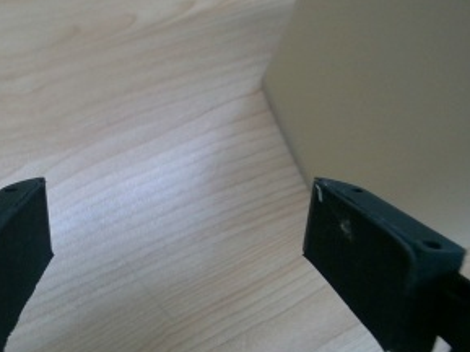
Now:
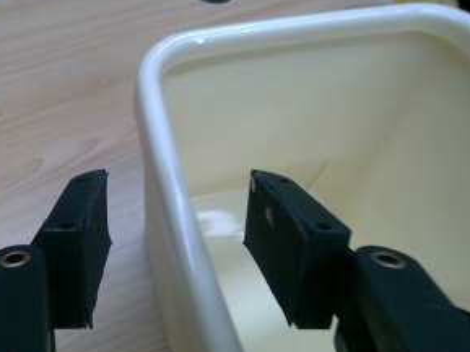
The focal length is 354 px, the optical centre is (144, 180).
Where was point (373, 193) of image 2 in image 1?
out of view
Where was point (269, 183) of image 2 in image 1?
on the gripper
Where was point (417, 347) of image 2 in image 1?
on the gripper
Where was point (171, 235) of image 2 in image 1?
moved
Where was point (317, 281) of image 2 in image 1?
on the gripper
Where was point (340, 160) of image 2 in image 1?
out of view
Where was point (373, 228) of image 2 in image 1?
out of view
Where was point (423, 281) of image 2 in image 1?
on the gripper
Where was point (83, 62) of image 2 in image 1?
out of view
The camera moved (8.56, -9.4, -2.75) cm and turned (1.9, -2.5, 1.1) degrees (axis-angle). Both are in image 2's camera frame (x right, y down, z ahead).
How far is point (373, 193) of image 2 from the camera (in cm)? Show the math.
Match in image 1: out of view, so can't triangulate
Depth ~ 22.8 cm
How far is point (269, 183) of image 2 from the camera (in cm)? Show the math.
Match in image 1: it moves with the camera, so can't triangulate
Depth ~ 9.4 cm
